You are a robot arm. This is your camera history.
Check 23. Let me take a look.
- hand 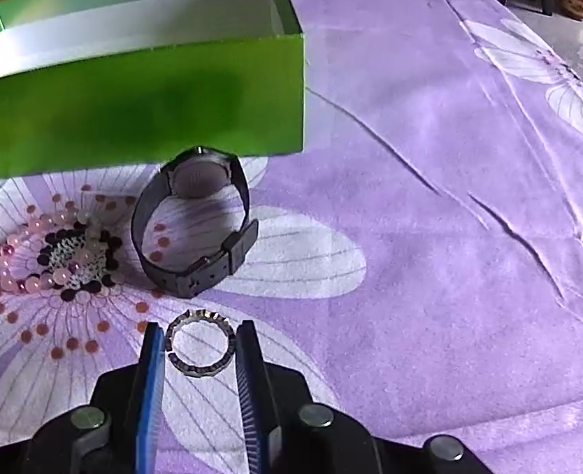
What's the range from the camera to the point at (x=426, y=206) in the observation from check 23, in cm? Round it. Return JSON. {"answer_cm": 22}
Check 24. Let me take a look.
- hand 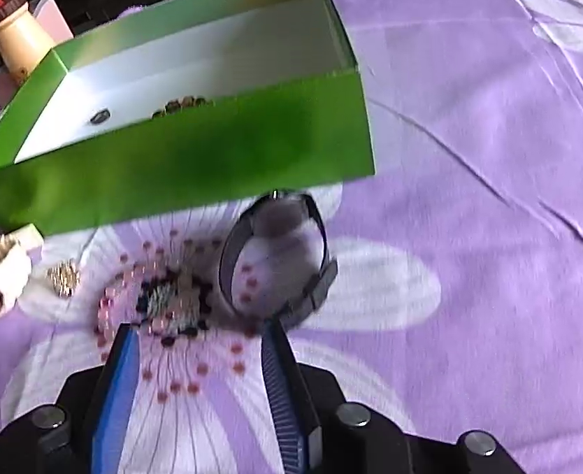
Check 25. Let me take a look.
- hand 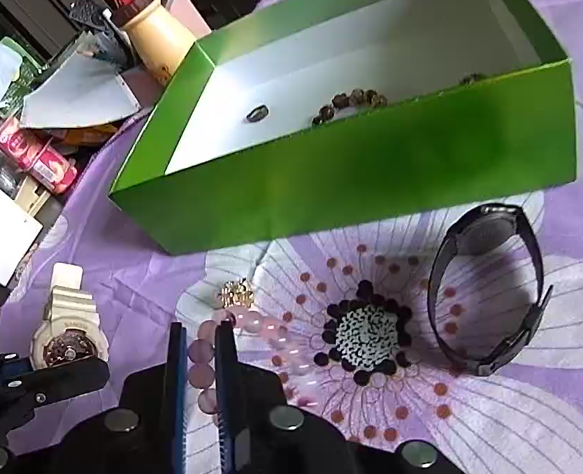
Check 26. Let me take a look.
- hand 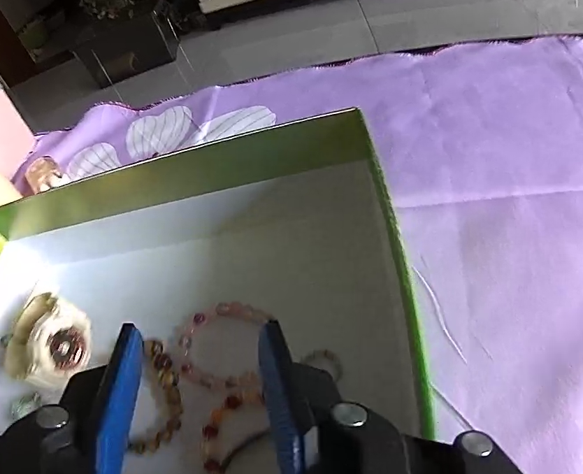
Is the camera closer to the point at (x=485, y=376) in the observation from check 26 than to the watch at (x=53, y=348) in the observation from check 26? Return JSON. {"answer": true}
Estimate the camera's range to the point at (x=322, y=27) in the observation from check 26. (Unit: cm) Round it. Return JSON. {"answer_cm": 142}
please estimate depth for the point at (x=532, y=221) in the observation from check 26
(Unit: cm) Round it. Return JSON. {"answer_cm": 23}
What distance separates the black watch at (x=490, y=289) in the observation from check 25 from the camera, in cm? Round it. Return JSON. {"answer_cm": 18}
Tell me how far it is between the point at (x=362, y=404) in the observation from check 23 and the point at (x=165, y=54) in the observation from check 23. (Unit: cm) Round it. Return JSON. {"answer_cm": 18}
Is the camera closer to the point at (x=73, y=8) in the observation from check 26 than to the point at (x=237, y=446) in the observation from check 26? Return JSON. {"answer": false}
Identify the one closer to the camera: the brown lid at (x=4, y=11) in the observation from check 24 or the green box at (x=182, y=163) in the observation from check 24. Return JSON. {"answer": "green box"}
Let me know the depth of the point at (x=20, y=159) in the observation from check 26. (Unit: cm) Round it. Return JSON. {"answer_cm": 43}
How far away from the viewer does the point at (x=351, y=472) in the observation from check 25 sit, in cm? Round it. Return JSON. {"answer_cm": 7}
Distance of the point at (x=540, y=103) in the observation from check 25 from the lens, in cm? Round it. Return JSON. {"answer_cm": 16}
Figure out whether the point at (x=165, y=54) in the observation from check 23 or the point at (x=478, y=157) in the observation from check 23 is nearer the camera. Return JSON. {"answer": "point at (x=165, y=54) in the observation from check 23"}
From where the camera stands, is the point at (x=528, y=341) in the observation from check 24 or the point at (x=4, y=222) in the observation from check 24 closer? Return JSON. {"answer": "point at (x=528, y=341) in the observation from check 24"}
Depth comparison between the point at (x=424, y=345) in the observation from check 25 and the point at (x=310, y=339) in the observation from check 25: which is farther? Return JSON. {"answer": "point at (x=310, y=339) in the observation from check 25"}
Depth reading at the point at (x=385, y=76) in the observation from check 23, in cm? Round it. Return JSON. {"answer_cm": 31}
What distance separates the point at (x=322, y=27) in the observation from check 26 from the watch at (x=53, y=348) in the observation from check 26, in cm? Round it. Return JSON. {"answer_cm": 148}
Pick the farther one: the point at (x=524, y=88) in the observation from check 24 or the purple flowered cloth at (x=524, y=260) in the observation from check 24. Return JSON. {"answer": "point at (x=524, y=88) in the observation from check 24"}
